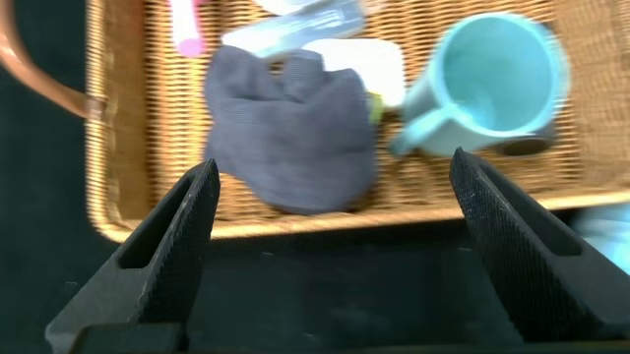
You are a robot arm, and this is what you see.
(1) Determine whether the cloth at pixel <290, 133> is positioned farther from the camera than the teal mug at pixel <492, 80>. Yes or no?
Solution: No.
